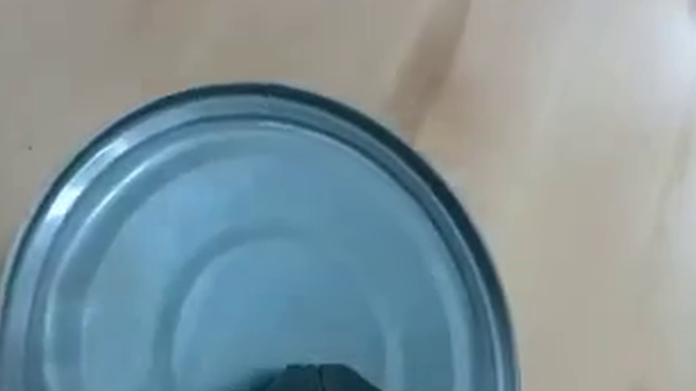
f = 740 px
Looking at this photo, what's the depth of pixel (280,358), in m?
Pixel (280,358) lies at roughly 0.115 m from the camera.
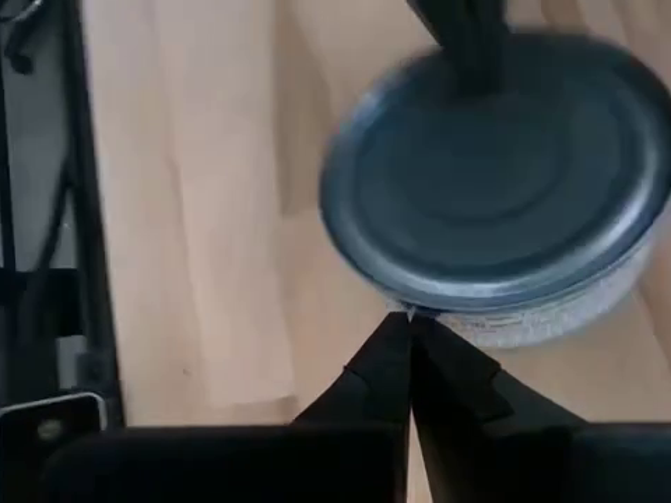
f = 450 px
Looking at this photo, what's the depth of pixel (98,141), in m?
Pixel (98,141) lies at roughly 0.253 m from the camera.
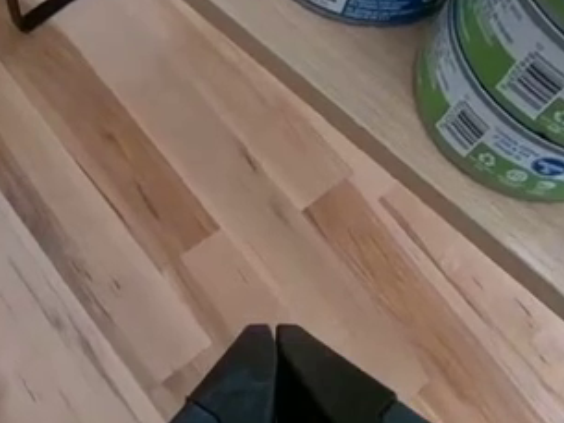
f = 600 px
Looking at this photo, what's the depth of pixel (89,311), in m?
Pixel (89,311) lies at roughly 0.311 m from the camera.
